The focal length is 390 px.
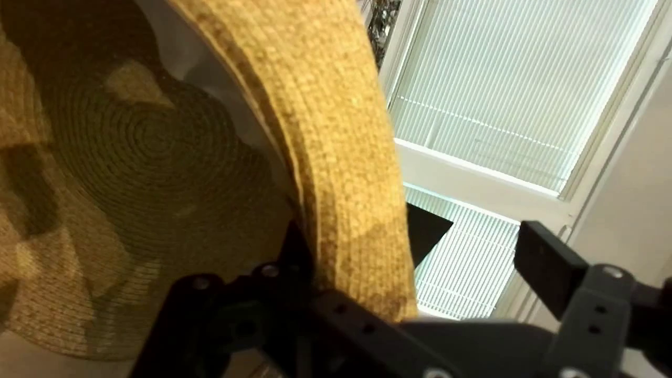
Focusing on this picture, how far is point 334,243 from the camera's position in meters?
0.11

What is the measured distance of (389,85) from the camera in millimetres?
1561

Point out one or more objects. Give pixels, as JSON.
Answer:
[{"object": "hat", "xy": [341, 137]}]

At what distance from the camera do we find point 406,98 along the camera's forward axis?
1578 mm

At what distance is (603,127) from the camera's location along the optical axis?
1425 mm

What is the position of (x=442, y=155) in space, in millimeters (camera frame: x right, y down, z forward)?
(432, -146, 1599)

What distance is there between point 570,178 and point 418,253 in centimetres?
66.3

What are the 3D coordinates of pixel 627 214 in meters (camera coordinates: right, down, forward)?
(1.087, 0.091, 1.452)

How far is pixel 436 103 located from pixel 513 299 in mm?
898

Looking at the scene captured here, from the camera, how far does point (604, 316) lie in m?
0.09

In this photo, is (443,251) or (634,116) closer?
(634,116)

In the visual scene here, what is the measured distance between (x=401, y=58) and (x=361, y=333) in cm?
156.4

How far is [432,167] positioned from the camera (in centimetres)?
161.1

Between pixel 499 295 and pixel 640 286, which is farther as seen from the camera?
pixel 499 295

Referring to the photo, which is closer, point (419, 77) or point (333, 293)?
point (333, 293)

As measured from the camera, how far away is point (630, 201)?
4.727 feet

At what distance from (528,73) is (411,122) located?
0.46m

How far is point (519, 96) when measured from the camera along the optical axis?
147.4 centimetres
